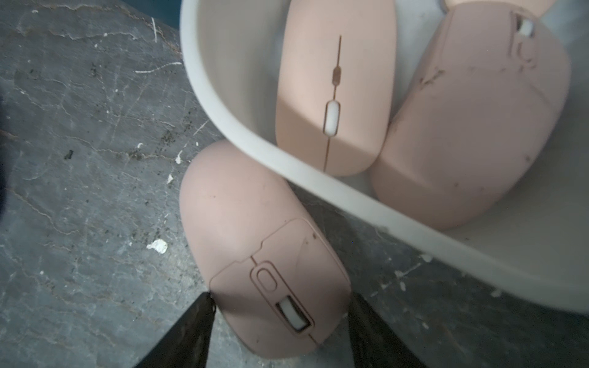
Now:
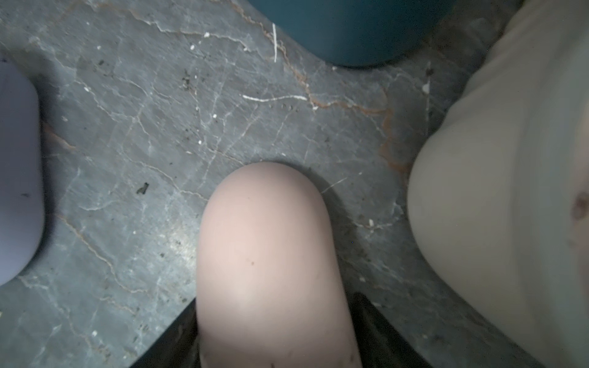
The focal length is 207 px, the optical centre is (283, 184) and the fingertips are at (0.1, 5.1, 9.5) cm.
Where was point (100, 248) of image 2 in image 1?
[41, 206]
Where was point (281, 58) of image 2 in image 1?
[160, 38]
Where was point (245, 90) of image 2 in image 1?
[136, 67]
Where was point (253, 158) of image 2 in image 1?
[147, 114]
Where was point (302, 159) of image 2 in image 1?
[183, 107]
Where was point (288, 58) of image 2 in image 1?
[165, 37]
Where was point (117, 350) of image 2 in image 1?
[60, 282]
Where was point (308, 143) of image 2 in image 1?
[186, 94]
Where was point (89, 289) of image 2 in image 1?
[35, 239]
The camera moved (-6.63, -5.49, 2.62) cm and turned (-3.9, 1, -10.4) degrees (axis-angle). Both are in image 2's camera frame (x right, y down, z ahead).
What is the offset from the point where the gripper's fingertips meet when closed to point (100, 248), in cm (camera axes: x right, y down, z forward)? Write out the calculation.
In image 1: (41, 206)
Lens distortion: small
Corrected for the turn = (41, 206) rotated by (3.9, -1, 10.4) degrees = (33, 147)
Parallax in y = 147 - 248 = -101 px
Pixels from centre = 147 - 184 = -37 px
Depth = (focal length · move down - pixels from centre · move ahead) / parallax = (207 · (-5.49) - (-37) · 2.62) / (-101) = (-1136.43 - (-96.94)) / (-101) = -1039.49 / (-101) = 10.3 cm
Right of the camera ≈ -9.1 cm
Down from the camera ≈ 3.0 cm
From the fingertips = (right, down, depth) - fingertips = (-9.1, 3.0, 10.3) - (0.1, 5.1, 9.5) = (-9.2, -2.1, 0.8) cm
Between the fingers? no
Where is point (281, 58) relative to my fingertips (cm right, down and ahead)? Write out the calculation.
In image 1: (160, 38)
Lens distortion: small
Corrected for the turn = (160, 38) rotated by (3.9, -1, 10.4) degrees = (180, -8)
Parallax in x = 180 - 281 = -101 px
Pixels from centre = 180 - 283 = -103 px
Depth = (focal length · move right - pixels from centre · move ahead) / parallax = (207 · (-6.63) - (-103) · 2.62) / (-101) = (-1372.41 - (-269.86)) / (-101) = -1102.55 / (-101) = 10.9 cm
Right of the camera ≈ -0.1 cm
Down from the camera ≈ -6.2 cm
From the fingertips = (right, down, depth) - fingertips = (-0.1, -6.2, 10.9) - (0.1, 5.1, 9.5) = (-0.2, -11.3, 1.4) cm
Between the fingers? no
